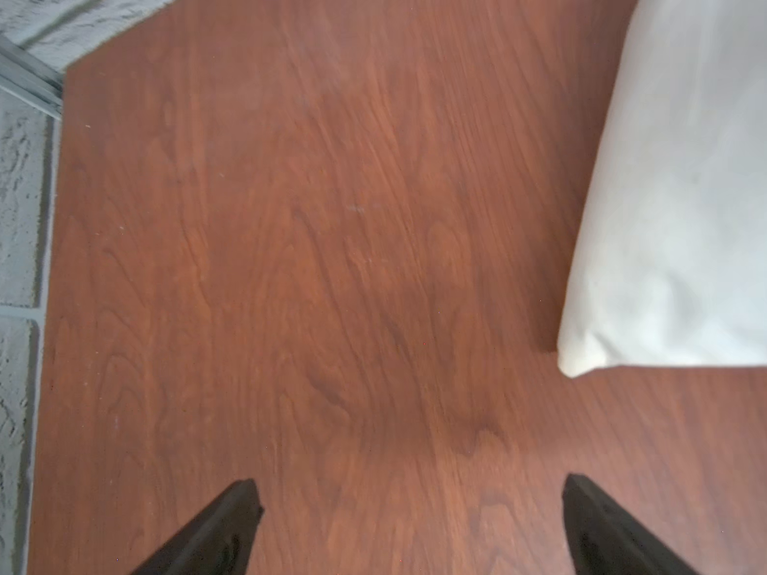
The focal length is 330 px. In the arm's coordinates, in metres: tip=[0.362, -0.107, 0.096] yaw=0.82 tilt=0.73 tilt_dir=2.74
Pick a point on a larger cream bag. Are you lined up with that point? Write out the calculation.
Larger cream bag: at (731, 262)
Going straight down, the gripper lands at: (460, 438)
Gap right in the image ≈ 0.111 m
Gap up in the image ≈ 0.070 m
Image right, in the arm's axes = (cos(yaw), sin(yaw)) = (cos(0.82), sin(0.82)) = (0.682, 0.731)
Image up, in the arm's axes = (-sin(yaw), cos(yaw)) = (-0.731, 0.682)
Move = gap right * image right + gap up * image up = 0.111 * (0.682, 0.731) + 0.070 * (-0.731, 0.682) = (0.025, 0.129) m
Goal = tip + move = (0.362, -0.107) + (0.025, 0.129) = (0.387, 0.022) m
Length of the move = sqrt(0.025^2 + 0.129^2) = 0.131 m
Lined up (within 0.02 m)? 0.131 >= 0.02, so no
